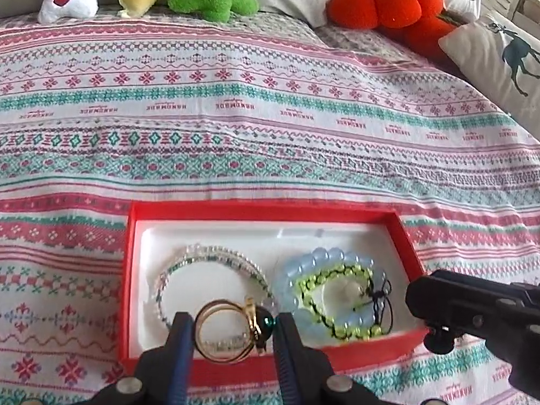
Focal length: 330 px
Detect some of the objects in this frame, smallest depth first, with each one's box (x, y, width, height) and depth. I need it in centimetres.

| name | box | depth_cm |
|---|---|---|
| red box | [119, 200, 308, 187] | 16.4 |
| clear bead bracelet | [153, 244, 123, 108] | 19.0 |

